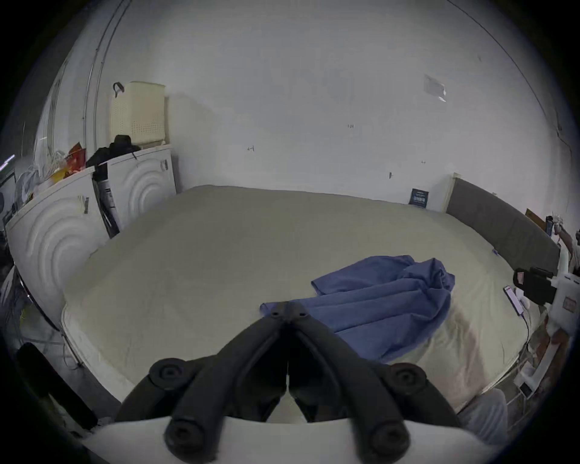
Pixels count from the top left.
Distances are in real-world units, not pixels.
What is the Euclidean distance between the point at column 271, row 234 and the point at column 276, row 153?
About 0.696m

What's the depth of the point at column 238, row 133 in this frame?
About 0.992m

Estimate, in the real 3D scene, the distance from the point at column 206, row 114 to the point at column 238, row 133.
About 0.302m

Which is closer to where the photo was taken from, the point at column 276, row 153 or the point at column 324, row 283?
The point at column 324, row 283

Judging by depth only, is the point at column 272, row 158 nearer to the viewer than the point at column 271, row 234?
No

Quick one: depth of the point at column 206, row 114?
About 0.921m

